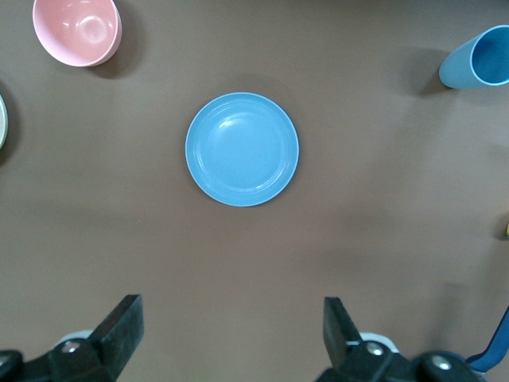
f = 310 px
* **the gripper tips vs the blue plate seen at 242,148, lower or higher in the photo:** lower
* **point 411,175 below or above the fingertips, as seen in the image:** above
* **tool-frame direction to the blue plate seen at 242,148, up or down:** up
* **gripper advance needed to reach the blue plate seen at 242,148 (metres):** 0.407
